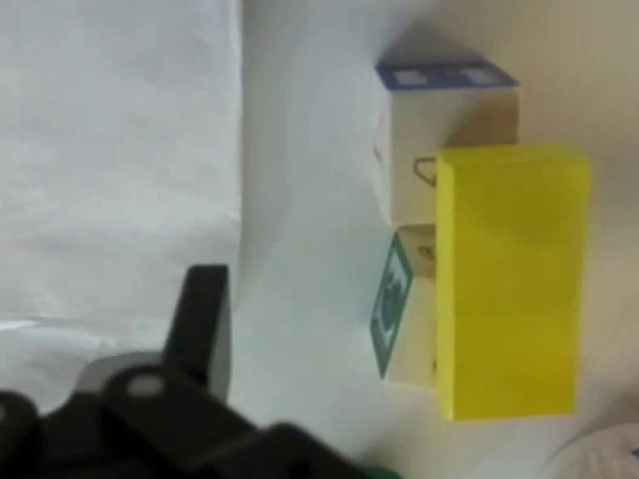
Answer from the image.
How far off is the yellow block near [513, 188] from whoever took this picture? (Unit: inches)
6.8 inches, roughly.

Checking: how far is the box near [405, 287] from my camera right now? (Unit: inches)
Somewhere near 8.0 inches.

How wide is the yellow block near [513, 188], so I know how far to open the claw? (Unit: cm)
2.9 centimeters wide.

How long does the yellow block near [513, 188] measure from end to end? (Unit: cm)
About 5.7 centimeters, I think.

